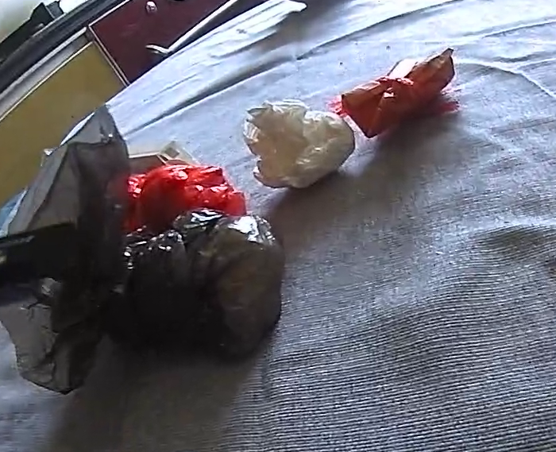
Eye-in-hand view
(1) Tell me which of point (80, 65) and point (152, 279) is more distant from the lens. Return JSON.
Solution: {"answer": "point (80, 65)"}
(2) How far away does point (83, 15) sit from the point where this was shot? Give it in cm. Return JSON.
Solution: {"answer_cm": 83.7}
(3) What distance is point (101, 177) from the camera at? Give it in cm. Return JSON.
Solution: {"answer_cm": 18.5}
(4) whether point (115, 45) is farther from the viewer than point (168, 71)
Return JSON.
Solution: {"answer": true}
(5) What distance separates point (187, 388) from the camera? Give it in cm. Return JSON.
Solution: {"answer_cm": 19.1}
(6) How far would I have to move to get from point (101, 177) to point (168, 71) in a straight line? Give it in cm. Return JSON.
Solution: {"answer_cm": 55.9}
